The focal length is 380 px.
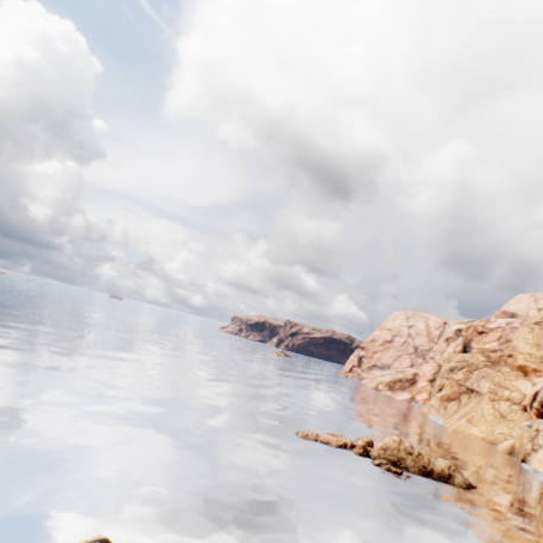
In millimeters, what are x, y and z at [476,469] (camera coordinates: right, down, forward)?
(23602, 22886, 41067)

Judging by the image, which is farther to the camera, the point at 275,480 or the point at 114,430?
the point at 114,430

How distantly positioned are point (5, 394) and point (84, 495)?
55.7ft

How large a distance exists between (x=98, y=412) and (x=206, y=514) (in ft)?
53.8

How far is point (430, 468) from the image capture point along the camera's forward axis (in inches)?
1326

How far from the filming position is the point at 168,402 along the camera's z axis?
39.3 metres

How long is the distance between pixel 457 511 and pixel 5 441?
1235 inches

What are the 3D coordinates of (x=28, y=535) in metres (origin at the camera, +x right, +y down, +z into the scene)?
(-9.67, 10.53, 14.53)

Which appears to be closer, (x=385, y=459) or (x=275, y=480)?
(x=275, y=480)

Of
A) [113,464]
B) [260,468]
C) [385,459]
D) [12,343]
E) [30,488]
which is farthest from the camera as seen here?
[12,343]

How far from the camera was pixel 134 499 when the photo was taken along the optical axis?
18893 mm

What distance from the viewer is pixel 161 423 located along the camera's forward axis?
1256 inches

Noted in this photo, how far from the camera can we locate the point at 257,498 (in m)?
22.0

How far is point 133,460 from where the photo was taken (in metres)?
23.5

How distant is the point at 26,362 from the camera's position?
139ft

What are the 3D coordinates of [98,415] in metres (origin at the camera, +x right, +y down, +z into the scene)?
(-13.98, 11.83, 30.53)

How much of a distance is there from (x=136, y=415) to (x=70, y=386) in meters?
8.88

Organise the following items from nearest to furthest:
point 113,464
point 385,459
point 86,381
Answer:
1. point 113,464
2. point 385,459
3. point 86,381

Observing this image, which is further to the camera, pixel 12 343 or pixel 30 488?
pixel 12 343

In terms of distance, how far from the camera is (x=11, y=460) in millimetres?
20141

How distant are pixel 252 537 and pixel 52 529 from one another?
29.1 feet

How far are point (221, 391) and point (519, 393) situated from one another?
55924mm

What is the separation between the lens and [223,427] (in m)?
34.9
